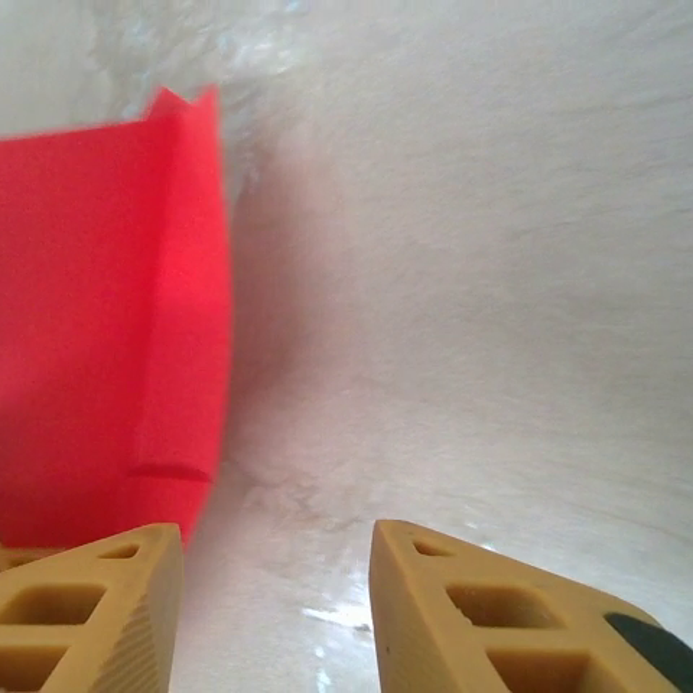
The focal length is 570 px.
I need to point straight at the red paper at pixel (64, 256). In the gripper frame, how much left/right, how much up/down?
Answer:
left 5.5 centimeters, up 2.8 centimeters
